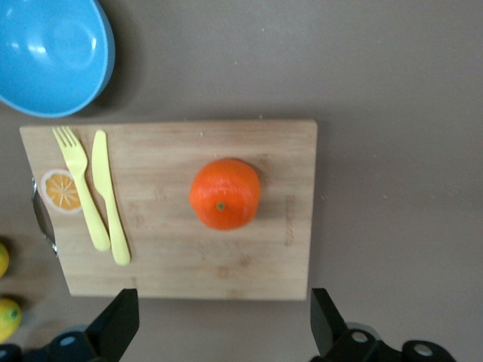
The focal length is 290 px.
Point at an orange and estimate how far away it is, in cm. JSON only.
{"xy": [225, 188], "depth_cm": 28.2}
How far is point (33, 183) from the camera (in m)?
0.36
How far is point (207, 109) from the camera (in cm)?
32.1
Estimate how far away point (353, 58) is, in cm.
29.7
